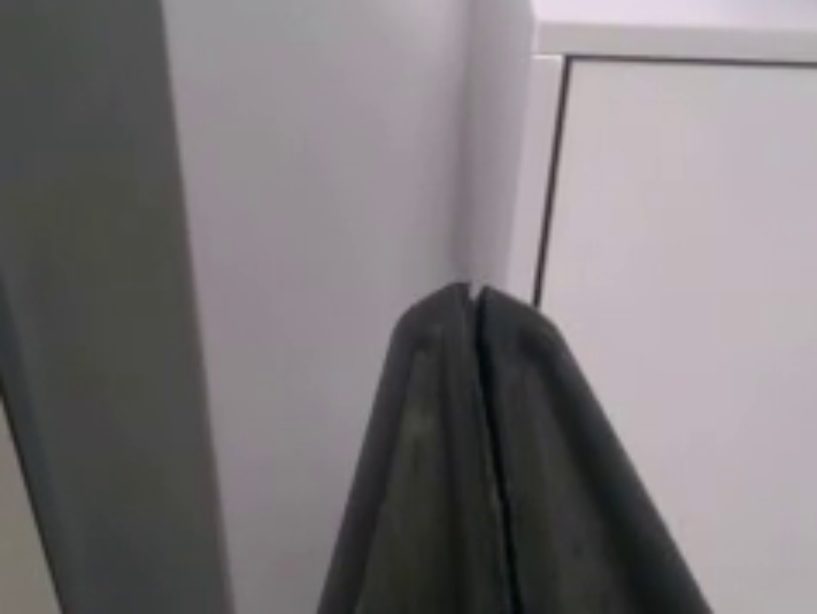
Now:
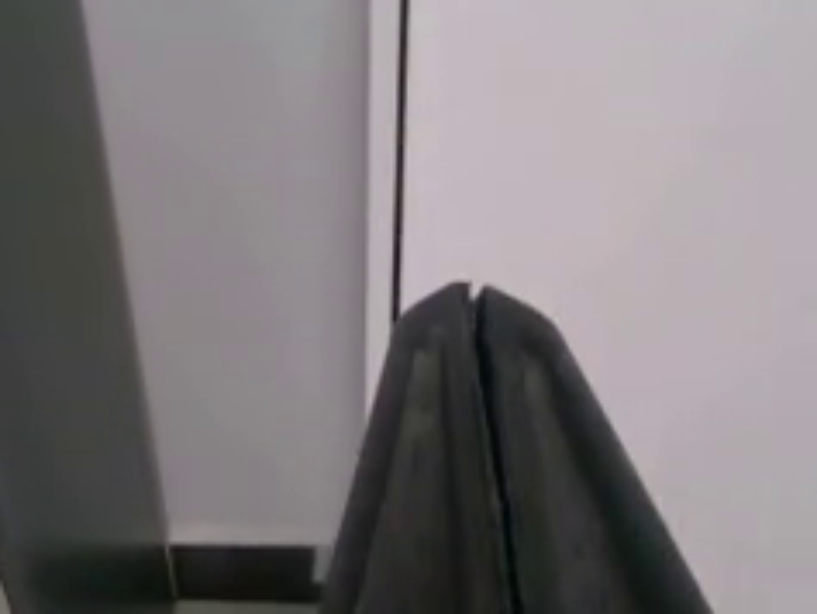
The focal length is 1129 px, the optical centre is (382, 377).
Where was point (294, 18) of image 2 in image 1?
[392, 191]
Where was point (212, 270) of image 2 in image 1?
[295, 406]
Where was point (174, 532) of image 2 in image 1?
out of view
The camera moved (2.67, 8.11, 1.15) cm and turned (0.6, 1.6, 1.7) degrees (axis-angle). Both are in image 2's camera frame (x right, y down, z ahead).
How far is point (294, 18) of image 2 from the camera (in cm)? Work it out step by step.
Match in image 1: (392, 191)
Lens distortion: small
Without the rotation = (392, 191) rotated by (-0.6, -1.6, -1.7) degrees = (355, 203)
Disparity in y = 203 − 18 = 185 px
Pixels from centre = 203 − 377 = -174 px
Depth = (focal length × move down − pixels from centre × move ahead) / disparity = (1129 × 8.11 − (-174) × 1.15) / 185 = (9156.19 − (-200.1)) / 185 = 9356.29 / 185 = 50.6 cm
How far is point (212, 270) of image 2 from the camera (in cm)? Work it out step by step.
Match in image 1: (295, 406)
Lens distortion: small
Without the rotation = (295, 406) rotated by (-0.6, -1.6, -1.7) degrees = (264, 421)
Disparity in y = 421 − 270 = 151 px
Pixels from centre = 421 − 377 = 44 px
Depth = (focal length × move down − pixels from centre × move ahead) / disparity = (1129 × 8.11 − 44 × 1.15) / 151 = (9156.19 − 50.6) / 151 = 9105.59 / 151 = 60.3 cm
